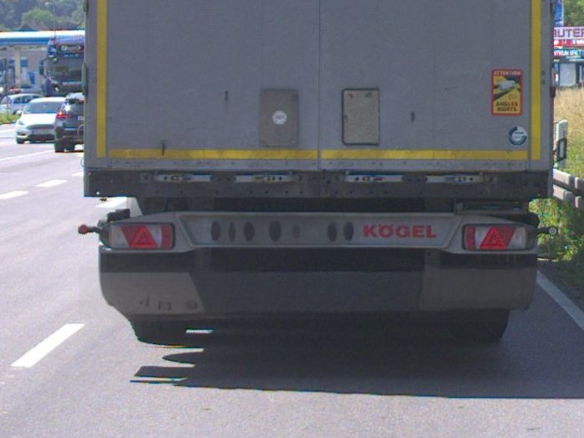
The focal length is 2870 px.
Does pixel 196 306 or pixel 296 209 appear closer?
pixel 196 306

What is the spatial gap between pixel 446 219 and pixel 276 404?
3.36m

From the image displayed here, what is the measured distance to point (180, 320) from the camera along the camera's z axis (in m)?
15.3

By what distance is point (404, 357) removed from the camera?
1734cm

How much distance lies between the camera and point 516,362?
55.5 feet

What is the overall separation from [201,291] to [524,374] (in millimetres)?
1857

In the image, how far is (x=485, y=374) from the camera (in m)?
15.7

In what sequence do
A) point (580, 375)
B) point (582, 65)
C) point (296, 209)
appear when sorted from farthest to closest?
point (296, 209)
point (580, 375)
point (582, 65)

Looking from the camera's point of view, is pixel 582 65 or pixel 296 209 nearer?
pixel 582 65

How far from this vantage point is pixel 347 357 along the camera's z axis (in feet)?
56.5

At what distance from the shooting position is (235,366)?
16.3m

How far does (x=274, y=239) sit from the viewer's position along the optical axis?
1539 cm

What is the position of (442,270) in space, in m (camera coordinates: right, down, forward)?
(0.86, 0.29, 16.30)

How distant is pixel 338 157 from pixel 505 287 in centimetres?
113

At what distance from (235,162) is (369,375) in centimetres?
169

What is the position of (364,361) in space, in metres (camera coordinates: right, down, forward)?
(0.43, 0.84, 17.08)

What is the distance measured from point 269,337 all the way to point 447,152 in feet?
12.1

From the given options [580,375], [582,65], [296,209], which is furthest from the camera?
[296,209]

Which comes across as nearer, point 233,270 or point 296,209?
point 233,270

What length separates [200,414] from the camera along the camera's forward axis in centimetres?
1429

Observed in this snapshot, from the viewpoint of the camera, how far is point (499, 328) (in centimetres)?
1781

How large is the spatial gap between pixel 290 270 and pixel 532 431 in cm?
292

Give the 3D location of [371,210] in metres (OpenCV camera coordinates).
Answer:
(0.52, -0.06, 18.63)
